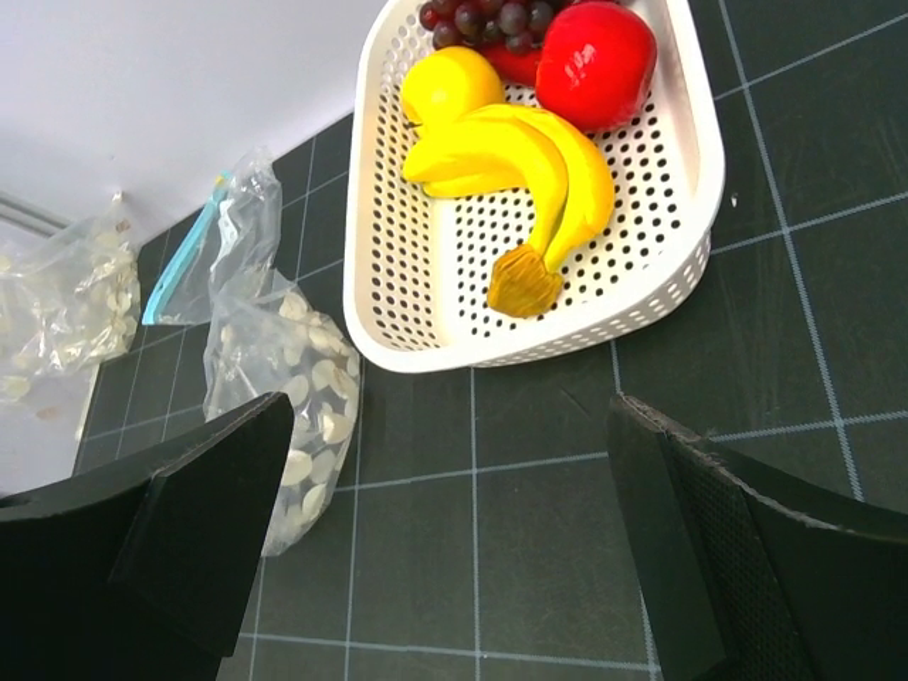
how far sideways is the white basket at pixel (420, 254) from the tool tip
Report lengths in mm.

That's 26 mm to the left.

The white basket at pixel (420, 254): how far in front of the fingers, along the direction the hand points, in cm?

24.5 cm more.

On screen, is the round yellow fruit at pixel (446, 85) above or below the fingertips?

The round yellow fruit at pixel (446, 85) appears above the fingertips in the 2D image.

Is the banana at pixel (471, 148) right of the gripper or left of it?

My answer: right.

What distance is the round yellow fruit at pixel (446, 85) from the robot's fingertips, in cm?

Distance is 32.2 cm.

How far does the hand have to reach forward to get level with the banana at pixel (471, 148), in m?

0.255 m in the pointing direction.

